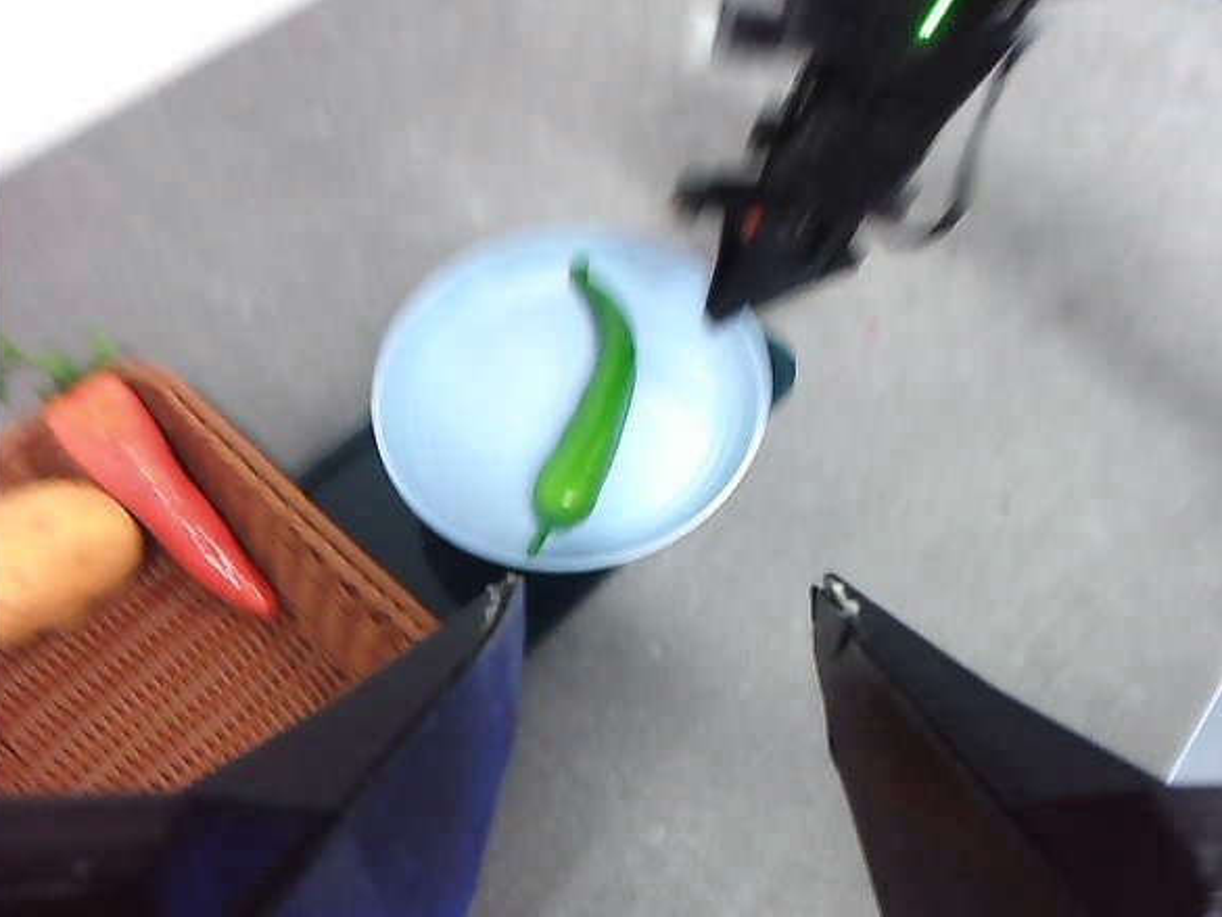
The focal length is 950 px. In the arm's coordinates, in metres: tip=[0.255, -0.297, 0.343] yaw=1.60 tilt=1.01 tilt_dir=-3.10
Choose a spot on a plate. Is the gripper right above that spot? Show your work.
Plate: at (468, 477)
Spot straight below the gripper: below the image
Gap right in the image ≈ -0.110 m
Gap up in the image ≈ 0.211 m
Image right, in the arm's axes = (cos(yaw), sin(yaw)) = (cos(1.60), sin(1.60)) = (-0.029, 1.000)
Image up, in the arm's axes = (-sin(yaw), cos(yaw)) = (-1.000, -0.029)
Move = gap right * image right + gap up * image up = -0.110 * (-0.029, 1.000) + 0.211 * (-1.000, -0.029) = (-0.208, -0.116) m
Target = tip + move = (0.255, -0.297) + (-0.208, -0.116) = (0.047, -0.413) m
Length of the move = sqrt((-0.208)^2 + (-0.116)^2) = 0.238 m
Lined up (within 0.02 m)? 0.238 >= 0.02, so no
